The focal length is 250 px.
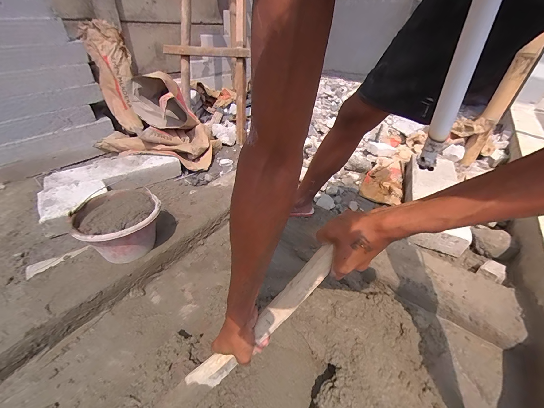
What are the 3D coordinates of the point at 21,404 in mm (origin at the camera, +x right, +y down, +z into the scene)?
(-587, 469, 577)

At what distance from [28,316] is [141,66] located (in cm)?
209.3

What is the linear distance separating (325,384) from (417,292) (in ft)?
1.331

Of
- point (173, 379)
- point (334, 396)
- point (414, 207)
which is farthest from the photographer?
point (173, 379)

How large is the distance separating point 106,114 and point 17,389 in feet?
4.481

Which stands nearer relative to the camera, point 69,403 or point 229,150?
point 69,403

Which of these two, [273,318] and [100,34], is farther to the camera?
[100,34]

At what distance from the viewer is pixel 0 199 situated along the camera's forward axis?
3.721 ft

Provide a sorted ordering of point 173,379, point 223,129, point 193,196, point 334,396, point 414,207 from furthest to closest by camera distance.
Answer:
1. point 223,129
2. point 193,196
3. point 173,379
4. point 334,396
5. point 414,207

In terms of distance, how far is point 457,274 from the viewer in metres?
0.799

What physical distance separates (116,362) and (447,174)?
1.427 m

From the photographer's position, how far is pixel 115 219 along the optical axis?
2.377ft

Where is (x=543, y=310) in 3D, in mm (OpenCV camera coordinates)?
(722, 284, 654)

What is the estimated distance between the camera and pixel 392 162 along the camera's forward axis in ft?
4.534

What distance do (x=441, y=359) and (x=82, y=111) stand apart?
1.905 metres

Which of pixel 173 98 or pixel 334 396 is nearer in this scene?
pixel 334 396

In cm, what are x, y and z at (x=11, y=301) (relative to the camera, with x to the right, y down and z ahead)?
(-70.2, 26.2, 66.3)

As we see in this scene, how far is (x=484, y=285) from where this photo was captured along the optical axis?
0.760 m

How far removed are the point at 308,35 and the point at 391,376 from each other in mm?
666

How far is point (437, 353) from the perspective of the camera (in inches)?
26.43

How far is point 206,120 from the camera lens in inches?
79.97

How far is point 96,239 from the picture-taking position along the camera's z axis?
673 mm

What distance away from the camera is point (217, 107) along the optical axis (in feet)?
6.646
